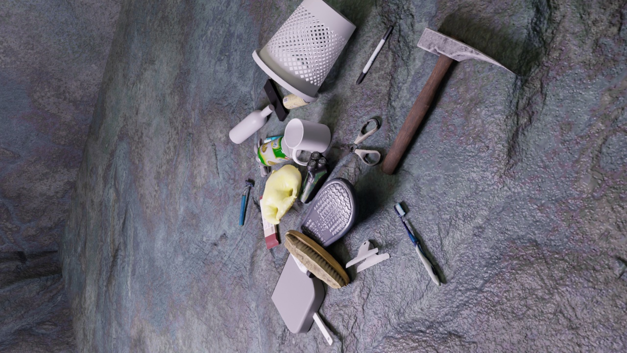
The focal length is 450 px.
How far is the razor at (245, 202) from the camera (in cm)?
137.7
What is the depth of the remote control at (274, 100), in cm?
130.2
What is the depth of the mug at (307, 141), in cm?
111.8
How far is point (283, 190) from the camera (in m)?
1.168
